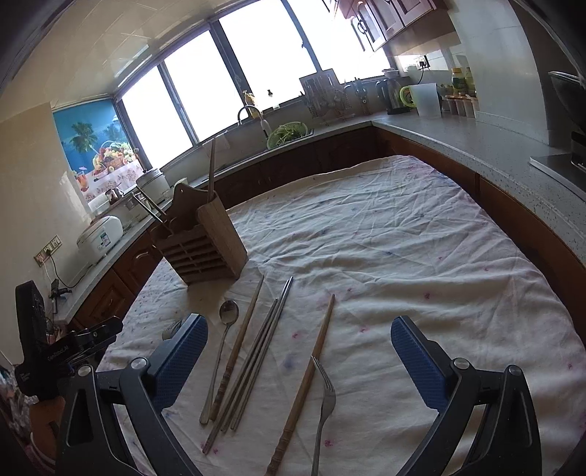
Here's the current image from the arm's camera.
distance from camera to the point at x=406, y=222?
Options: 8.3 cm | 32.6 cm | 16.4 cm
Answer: 32.6 cm
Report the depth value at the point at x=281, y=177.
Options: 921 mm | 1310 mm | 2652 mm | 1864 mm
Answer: 1310 mm
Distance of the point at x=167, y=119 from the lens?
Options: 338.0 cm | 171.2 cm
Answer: 171.2 cm
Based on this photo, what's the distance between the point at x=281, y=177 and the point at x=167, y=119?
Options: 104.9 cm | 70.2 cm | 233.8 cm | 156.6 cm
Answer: 156.6 cm
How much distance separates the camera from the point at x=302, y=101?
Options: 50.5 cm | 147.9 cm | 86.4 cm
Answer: 147.9 cm
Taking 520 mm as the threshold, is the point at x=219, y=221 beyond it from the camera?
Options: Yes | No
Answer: No
